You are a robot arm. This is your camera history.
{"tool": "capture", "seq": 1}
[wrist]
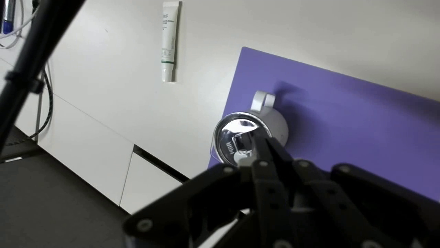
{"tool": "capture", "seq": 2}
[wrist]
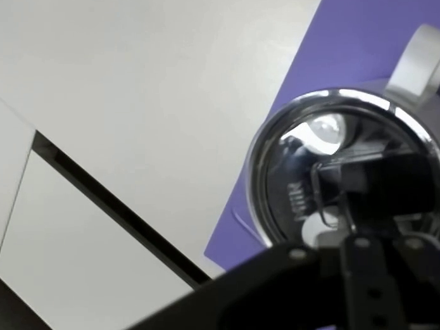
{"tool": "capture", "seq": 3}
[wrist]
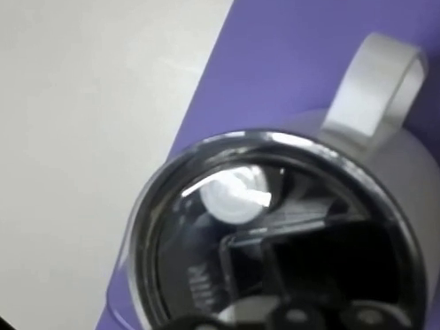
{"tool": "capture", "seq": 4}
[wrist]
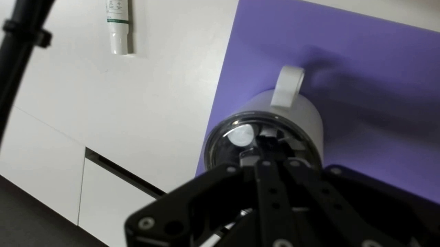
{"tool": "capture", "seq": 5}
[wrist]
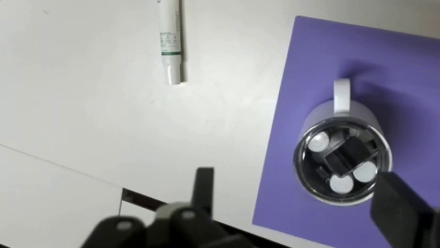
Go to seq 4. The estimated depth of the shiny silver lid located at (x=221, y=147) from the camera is 0.192 m.
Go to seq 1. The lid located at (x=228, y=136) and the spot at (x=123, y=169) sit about 0.359 m from each other.
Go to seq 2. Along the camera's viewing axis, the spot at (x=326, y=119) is 0.186 m out.
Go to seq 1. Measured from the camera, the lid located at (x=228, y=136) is 0.349 m away.
